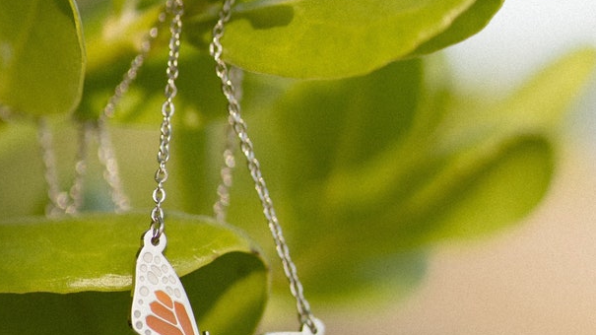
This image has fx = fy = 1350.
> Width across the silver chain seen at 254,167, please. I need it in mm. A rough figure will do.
2 millimeters
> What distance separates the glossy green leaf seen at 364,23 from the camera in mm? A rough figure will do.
172 millimeters
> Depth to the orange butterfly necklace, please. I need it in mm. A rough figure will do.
189 millimeters
